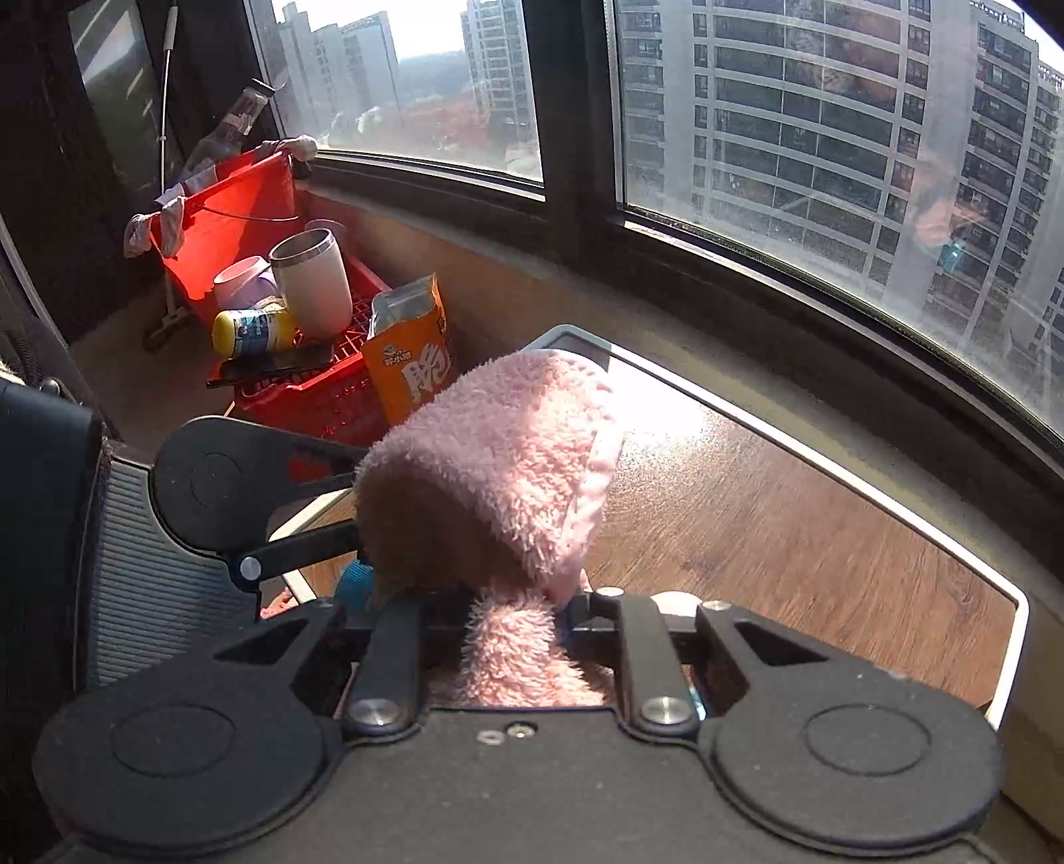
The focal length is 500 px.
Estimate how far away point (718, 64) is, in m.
0.27
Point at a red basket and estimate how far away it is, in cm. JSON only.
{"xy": [312, 392], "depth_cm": 51.7}
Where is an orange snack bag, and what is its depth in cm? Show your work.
Location: (409, 363)
Opposite edges: (366, 366), (447, 337)
Apparent size = sqrt((447 - 366)**2 + (366 - 337)**2) = 86 px
Physical size ~ 8.9 cm
Depth = focal length * physical size / apparent size = 500 * 8.9 / 86 = 51.7 cm
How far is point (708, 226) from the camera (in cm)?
37.7
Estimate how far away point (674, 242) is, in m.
0.37
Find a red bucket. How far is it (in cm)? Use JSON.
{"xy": [232, 219], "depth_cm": 69.9}
